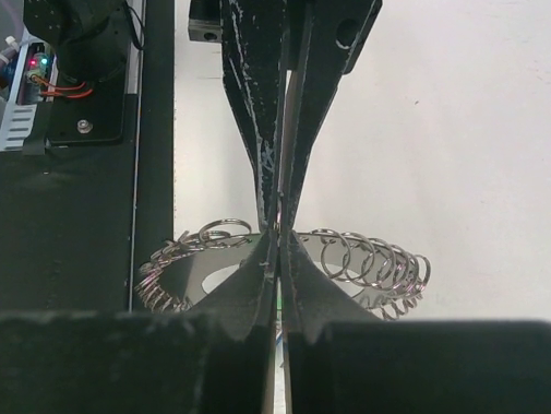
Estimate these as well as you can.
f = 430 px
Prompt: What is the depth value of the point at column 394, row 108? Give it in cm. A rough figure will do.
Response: 47 centimetres

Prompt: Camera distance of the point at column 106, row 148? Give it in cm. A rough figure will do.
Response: 42 centimetres

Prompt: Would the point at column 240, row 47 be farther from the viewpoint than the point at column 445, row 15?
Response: No

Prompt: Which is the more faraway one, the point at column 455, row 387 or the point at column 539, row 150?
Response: The point at column 539, row 150

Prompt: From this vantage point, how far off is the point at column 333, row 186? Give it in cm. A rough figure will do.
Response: 42 centimetres

